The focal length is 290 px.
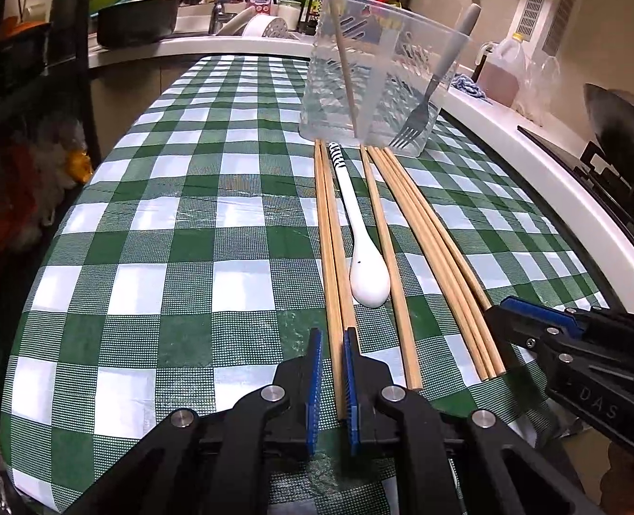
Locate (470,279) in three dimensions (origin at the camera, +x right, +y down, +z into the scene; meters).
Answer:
(0.101, 0.014, 0.174)

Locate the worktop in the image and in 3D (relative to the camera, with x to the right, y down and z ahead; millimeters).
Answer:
[166,219], at (-95, -24, 167)

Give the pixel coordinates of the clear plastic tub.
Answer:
(372, 81)

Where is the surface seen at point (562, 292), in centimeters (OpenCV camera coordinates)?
(21.7, 3.0, 19.2)

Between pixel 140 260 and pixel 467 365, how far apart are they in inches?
7.32

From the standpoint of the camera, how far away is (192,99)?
1.060ft

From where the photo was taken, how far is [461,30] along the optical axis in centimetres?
19.3

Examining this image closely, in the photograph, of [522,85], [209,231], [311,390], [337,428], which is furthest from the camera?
[522,85]

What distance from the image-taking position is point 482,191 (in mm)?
280

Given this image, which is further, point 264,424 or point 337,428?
point 337,428

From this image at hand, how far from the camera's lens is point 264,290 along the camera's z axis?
0.15 meters

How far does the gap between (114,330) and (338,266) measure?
123 millimetres

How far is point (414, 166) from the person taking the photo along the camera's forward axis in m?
0.28

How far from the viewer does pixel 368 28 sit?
0.19 metres

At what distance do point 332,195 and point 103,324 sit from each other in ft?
0.55

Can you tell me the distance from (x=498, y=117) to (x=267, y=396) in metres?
0.55

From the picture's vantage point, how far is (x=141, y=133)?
0.24 metres

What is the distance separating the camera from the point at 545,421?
10.9cm

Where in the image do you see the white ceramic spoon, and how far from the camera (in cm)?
(364,243), 16.9 cm

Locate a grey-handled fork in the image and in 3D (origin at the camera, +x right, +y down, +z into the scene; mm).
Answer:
(447, 57), at (124, -196, 217)

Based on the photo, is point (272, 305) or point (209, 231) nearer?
point (272, 305)
